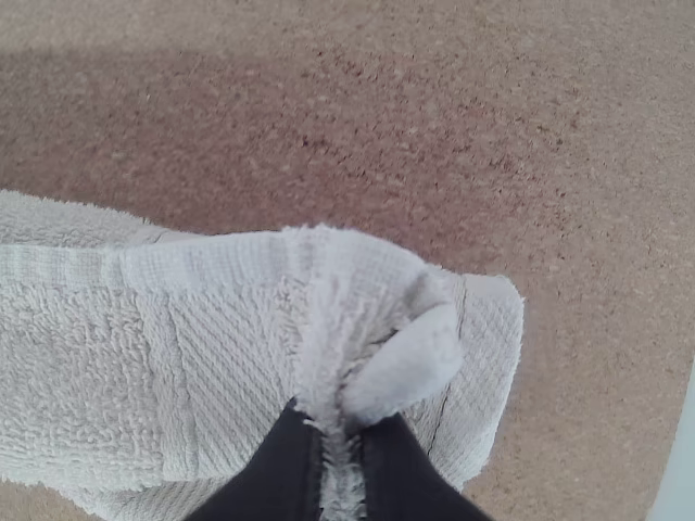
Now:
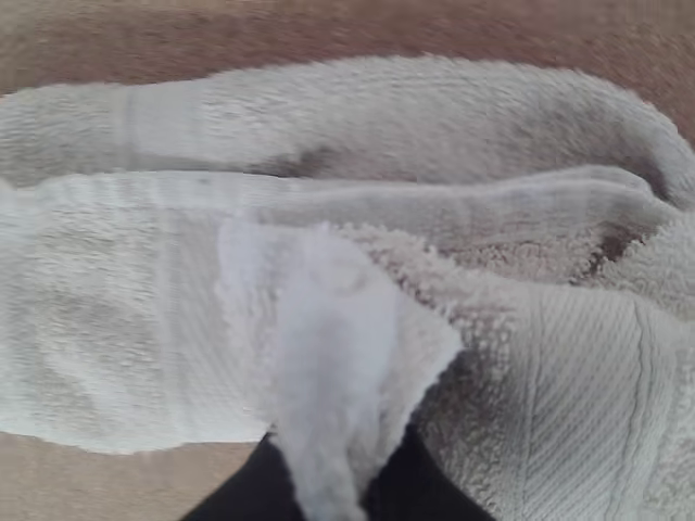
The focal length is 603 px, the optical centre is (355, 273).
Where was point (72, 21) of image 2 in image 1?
out of view
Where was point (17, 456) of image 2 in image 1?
out of view
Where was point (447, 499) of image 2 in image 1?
on the gripper
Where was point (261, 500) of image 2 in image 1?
on the gripper
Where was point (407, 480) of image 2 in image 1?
on the gripper
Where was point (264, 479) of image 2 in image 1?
on the gripper
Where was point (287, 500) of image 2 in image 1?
on the gripper
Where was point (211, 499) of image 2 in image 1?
on the gripper
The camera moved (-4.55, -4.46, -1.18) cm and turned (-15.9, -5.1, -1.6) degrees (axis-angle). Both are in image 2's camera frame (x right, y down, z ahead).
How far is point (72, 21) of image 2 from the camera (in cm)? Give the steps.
In image 1: out of view, so can't triangulate
Depth ≈ 13.8 cm
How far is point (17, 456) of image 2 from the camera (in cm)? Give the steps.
In image 1: out of view, so can't triangulate
Depth ≈ 18.7 cm
